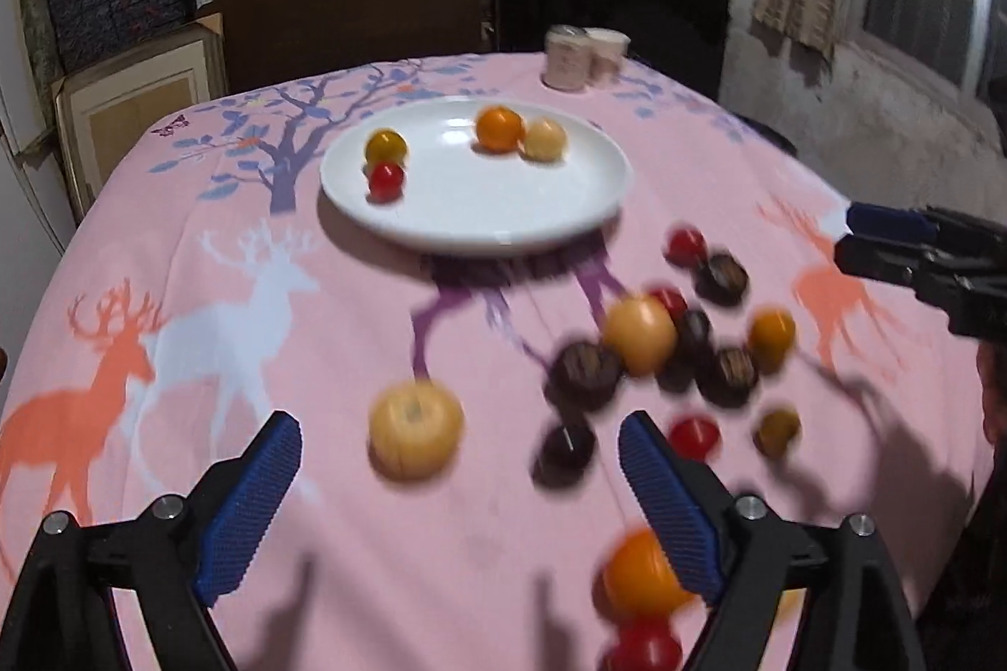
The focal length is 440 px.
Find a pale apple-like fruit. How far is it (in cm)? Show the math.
Position in the image: (416, 432)
Edge pixels: (368, 430), (464, 430)
Size in pixels = 464 - 368 = 96 px
Real size: about 4.3 cm
Distance from the camera = focal length * real size / size in pixels = 440 * 4.3 / 96 = 19.7 cm
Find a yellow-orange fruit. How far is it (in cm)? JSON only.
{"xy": [387, 145], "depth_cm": 35.8}
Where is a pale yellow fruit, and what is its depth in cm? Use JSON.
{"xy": [544, 139], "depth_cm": 37.6}
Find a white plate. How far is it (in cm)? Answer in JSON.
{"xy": [502, 219], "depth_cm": 33.2}
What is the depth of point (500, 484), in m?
0.194
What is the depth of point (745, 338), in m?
0.254
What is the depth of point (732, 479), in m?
0.187
